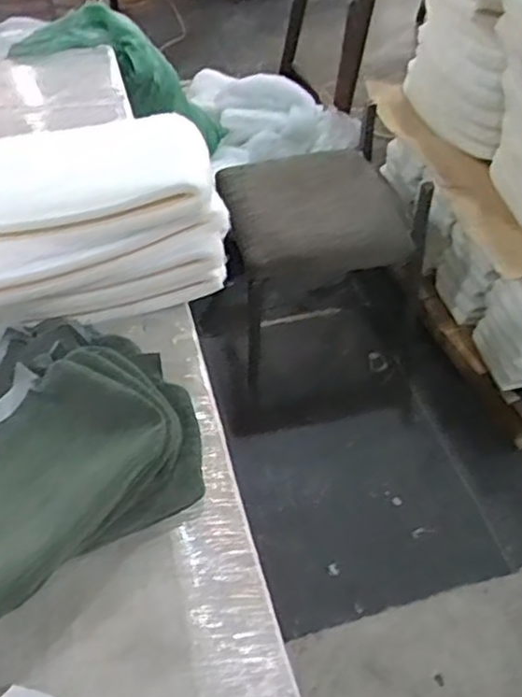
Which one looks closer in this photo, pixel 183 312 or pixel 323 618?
pixel 183 312

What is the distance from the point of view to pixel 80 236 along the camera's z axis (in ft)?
2.956

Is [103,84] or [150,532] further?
[103,84]

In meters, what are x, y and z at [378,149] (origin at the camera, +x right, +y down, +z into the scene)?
(0.375, -0.631, 2.234)

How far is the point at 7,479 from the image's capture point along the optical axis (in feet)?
2.572

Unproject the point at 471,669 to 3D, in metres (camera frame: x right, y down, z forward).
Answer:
(0.456, 0.698, 1.403)

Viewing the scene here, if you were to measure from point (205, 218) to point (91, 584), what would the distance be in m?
0.521

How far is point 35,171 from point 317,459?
112.8cm

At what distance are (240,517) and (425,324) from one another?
132.3 cm

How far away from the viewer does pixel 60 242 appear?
0.896 m

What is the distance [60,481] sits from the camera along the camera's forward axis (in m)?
0.780

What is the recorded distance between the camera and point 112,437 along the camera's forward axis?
2.696 feet

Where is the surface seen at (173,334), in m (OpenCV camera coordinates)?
(-0.139, -0.019, 1.044)

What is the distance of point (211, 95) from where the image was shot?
7.957 feet

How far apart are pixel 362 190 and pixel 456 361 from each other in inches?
20.87

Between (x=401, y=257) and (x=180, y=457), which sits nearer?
(x=180, y=457)

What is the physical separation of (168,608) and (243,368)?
134.0cm

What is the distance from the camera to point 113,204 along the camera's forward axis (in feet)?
2.902

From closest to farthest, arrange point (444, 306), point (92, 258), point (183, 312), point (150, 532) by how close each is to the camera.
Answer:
1. point (150, 532)
2. point (92, 258)
3. point (183, 312)
4. point (444, 306)

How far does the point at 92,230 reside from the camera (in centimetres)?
90.0

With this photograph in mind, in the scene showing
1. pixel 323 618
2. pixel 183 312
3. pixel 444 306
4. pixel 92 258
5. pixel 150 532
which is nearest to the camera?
pixel 150 532

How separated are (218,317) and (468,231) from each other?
0.762 meters

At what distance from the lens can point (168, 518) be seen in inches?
32.54
